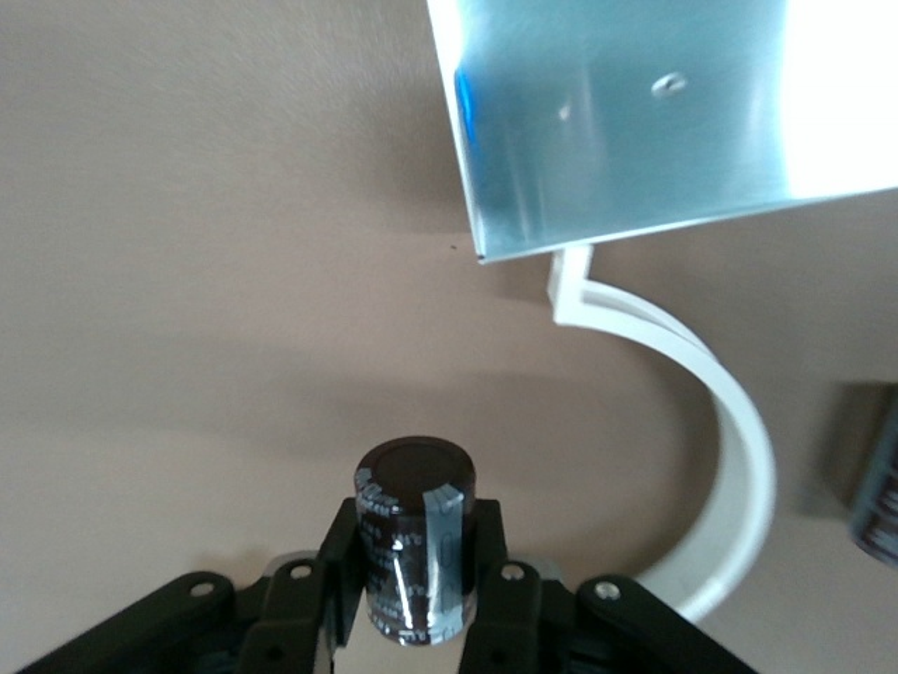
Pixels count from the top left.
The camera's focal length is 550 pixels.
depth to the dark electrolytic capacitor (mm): 123
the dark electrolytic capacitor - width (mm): 24
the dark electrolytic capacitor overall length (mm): 50
